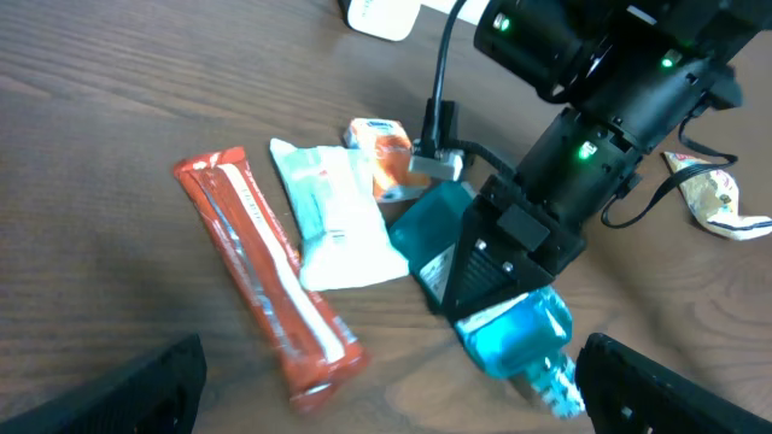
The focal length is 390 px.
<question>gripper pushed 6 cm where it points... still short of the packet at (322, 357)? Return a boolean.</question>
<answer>true</answer>
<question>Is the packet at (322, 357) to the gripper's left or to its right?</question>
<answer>left</answer>
